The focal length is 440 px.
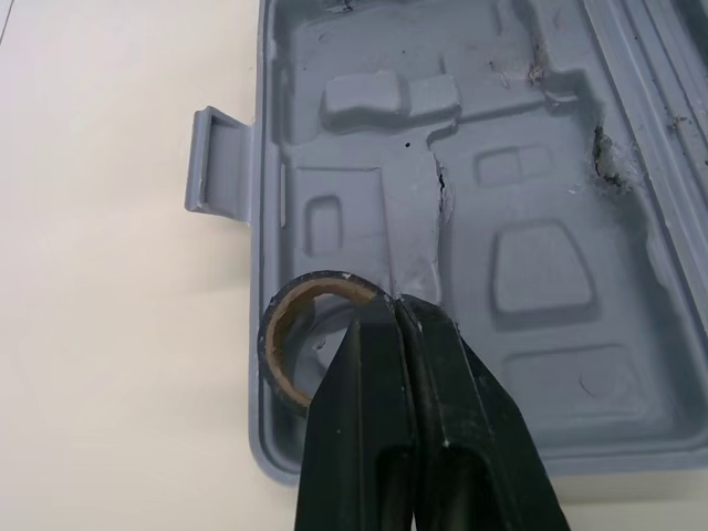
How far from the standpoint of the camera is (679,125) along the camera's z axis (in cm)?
11.8

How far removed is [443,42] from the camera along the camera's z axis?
17.0 cm

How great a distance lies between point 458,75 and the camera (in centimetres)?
15.9

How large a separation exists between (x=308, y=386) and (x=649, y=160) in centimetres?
11.5

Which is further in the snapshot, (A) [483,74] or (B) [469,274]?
(A) [483,74]

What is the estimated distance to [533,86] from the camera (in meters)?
0.149

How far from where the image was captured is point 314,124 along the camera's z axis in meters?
0.171

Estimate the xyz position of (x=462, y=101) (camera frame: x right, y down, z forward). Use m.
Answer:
(0.038, -0.059, 0.155)

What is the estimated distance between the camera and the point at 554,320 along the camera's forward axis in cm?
12.5

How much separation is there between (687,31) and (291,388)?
0.524 ft

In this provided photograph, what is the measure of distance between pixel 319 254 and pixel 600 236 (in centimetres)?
8.8

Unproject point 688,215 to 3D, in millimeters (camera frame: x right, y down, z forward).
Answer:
(85, -13, 111)

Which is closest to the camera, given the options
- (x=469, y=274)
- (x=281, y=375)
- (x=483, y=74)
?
(x=281, y=375)

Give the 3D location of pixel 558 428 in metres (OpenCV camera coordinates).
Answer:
(0.054, 0.043, 0.116)

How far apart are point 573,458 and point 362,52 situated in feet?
0.535

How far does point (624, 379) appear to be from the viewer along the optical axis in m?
0.116

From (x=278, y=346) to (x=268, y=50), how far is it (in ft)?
0.392

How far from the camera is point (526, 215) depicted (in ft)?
0.454

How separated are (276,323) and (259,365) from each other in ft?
0.040

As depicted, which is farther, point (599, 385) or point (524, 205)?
point (524, 205)

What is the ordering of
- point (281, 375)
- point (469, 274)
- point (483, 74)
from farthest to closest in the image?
1. point (483, 74)
2. point (469, 274)
3. point (281, 375)

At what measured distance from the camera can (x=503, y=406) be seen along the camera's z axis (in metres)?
0.065

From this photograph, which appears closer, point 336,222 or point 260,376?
point 260,376
